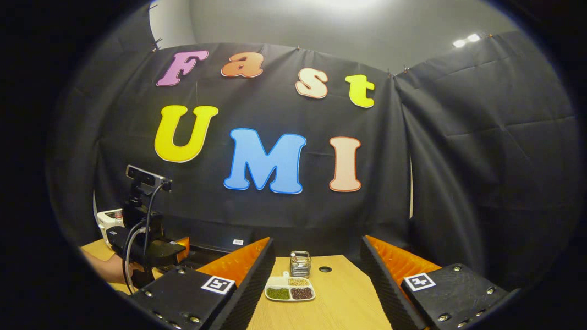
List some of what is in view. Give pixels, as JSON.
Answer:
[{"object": "wooden table", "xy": [336, 311]}]

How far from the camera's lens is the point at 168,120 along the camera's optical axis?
0.707 meters

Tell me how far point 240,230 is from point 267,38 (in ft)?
4.713

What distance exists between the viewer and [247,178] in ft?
2.415

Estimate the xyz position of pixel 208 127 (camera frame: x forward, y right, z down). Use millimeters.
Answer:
(736, -401, -196)

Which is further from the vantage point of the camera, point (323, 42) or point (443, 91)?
point (323, 42)

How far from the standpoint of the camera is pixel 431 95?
0.717 metres

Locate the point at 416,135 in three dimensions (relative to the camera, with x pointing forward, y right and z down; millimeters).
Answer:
(815, 698, -200)

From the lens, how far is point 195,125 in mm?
726

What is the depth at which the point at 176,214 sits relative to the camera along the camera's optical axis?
665 mm

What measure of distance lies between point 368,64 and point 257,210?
1.340 m

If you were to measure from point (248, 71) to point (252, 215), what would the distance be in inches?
32.27

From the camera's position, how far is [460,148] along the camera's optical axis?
1.854ft

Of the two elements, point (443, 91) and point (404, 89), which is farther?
point (404, 89)

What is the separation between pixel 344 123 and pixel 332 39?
0.980 metres

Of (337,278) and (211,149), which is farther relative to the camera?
(211,149)

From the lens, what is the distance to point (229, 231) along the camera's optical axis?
554mm

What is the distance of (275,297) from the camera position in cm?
37.7
